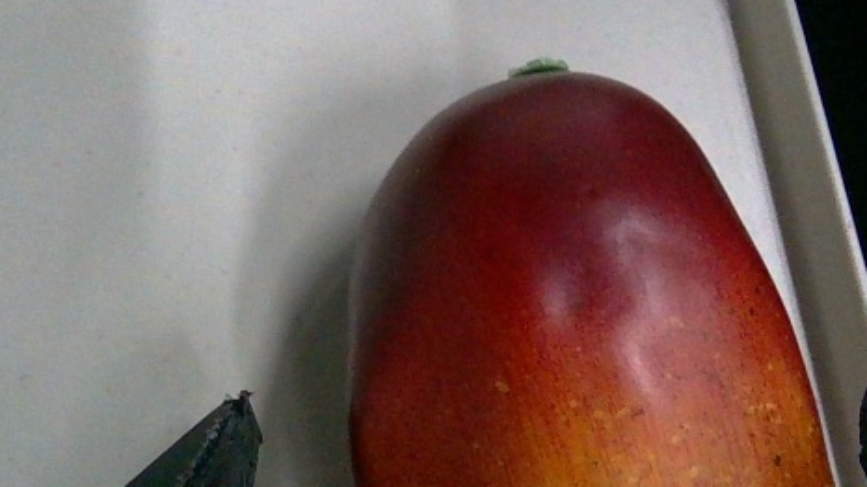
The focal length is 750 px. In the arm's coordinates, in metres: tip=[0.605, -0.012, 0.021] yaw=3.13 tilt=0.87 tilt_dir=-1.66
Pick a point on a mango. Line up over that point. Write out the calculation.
Mango: pixel (601, 391)
Where the gripper would land: (552, 403)
Gap right in the picture ≈ 0.001 m
Gap up in the picture ≈ -0.002 m
Picture right, in the arm's axes = (cos(yaw), sin(yaw)) = (cos(3.13), sin(3.13)) = (-1.000, 0.012)
Picture up, in the arm's axes = (-sin(yaw), cos(yaw)) = (-0.012, -1.000)
Move = gap right * picture right + gap up * picture up = 0.001 * (-1.000, 0.012) + (-0.002) * (-0.012, -1.000) = (-0.001, 0.002) m
New position = tip + move = (0.605, -0.012) + (-0.001, 0.002) = (0.604, -0.010) m
Length of the move = sqrt((-0.001)^2 + 0.002^2) = 0.002 m
Lined up before the move (within 0.02 m)? 0.002 < 0.02, so yes
